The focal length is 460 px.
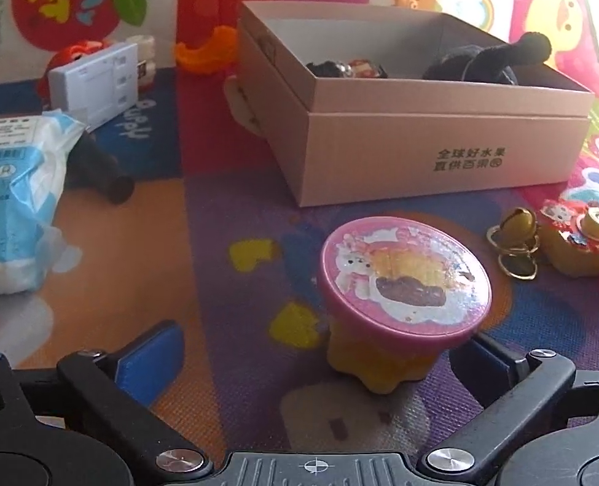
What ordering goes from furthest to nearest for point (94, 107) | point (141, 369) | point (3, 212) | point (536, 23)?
point (536, 23) > point (94, 107) > point (3, 212) > point (141, 369)

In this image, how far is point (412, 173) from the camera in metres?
0.236

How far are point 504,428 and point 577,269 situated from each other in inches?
6.94

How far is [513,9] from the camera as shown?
0.479m

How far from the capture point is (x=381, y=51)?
0.386 metres

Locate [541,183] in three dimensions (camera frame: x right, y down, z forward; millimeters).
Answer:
(161, -38, 274)

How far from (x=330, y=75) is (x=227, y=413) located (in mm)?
259

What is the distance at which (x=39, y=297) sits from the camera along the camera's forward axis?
17.1 cm

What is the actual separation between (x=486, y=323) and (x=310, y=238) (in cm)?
8.9

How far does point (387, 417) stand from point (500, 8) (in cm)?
52.4

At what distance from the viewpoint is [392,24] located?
37.3cm

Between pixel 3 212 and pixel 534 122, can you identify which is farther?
pixel 534 122

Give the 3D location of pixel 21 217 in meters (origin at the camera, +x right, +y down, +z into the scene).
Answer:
(-0.111, -0.009, 0.160)

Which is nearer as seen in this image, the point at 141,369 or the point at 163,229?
the point at 141,369

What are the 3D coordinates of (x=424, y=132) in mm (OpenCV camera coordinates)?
(63, -55, 221)

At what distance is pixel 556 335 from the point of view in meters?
0.178

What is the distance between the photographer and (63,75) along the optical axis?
9.28 inches

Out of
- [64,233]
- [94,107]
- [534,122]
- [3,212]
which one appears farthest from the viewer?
[94,107]

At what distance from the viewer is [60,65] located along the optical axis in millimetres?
262

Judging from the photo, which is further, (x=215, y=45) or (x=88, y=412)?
(x=215, y=45)

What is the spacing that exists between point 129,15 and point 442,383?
39.9 centimetres

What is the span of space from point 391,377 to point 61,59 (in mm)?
281

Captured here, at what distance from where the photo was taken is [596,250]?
7.77 inches
